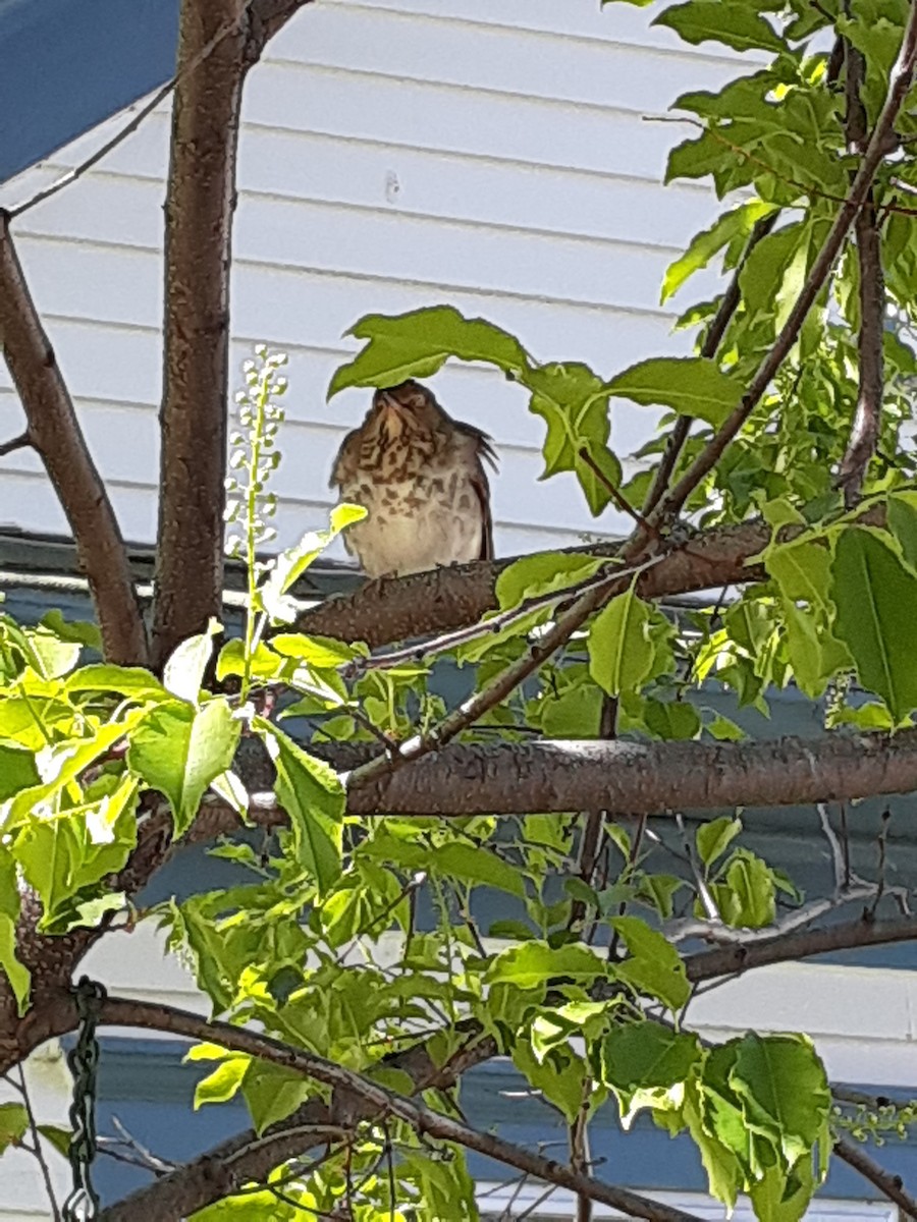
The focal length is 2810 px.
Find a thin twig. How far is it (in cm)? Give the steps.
Position in the image: (869, 300)
Opposite edges: (848, 0), (858, 499)
Span in pixels = √((858 - 848)² + (499 - 0)²) = 499 px
True span ≈ 24.4 cm
Depth = focal length × true span / span in pixels = 2810 × 24.4 / 499 = 137.4 cm
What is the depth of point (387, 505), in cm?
208.7
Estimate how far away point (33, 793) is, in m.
1.003
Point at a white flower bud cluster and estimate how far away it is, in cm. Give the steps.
Position in the image: (256, 456)
Opposite edges: (249, 561), (265, 346)
Span in pixels = √((265 - 249)² + (561 - 346)²) = 216 px
True span ≈ 8.4 cm
Depth = focal length × true span / span in pixels = 2810 × 8.4 / 216 = 109.3 cm
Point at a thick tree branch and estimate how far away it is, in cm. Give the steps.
Position in the image: (479, 580)
Opposite edges: (295, 624), (769, 540)
Span in pixels = √((769 - 295)² + (624 - 540)²) = 481 px
True span ≈ 24.6 cm
Depth = focal length × true span / span in pixels = 2810 × 24.6 / 481 = 143.7 cm
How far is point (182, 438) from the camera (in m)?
1.330
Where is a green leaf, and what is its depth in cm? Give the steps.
Position in the image: (423, 347)
Opposite edges: (335, 372), (514, 337)
Span in pixels = √((514 - 335)² + (372 - 337)²) = 182 px
True span ≈ 6.8 cm
Depth = focal length × true span / span in pixels = 2810 × 6.8 / 182 = 105.0 cm
